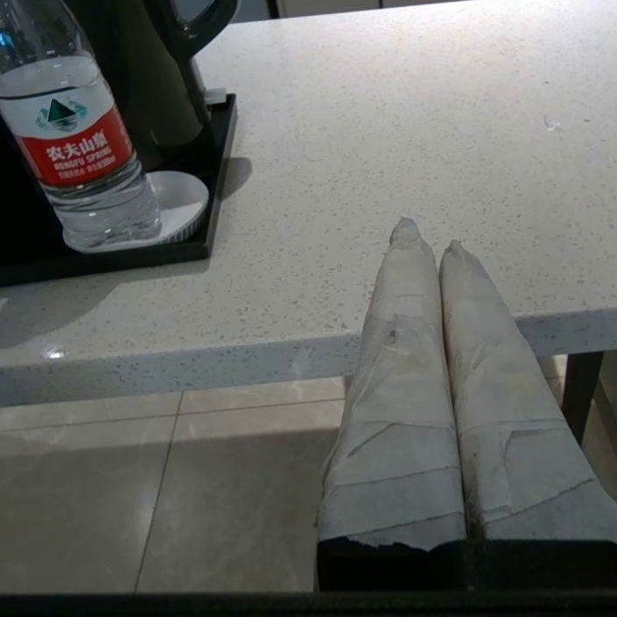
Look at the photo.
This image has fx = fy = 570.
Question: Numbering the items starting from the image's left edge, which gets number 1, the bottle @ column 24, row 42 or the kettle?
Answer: the bottle

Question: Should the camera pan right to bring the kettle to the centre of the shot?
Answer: no

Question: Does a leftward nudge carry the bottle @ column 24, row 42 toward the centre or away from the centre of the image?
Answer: away from the centre

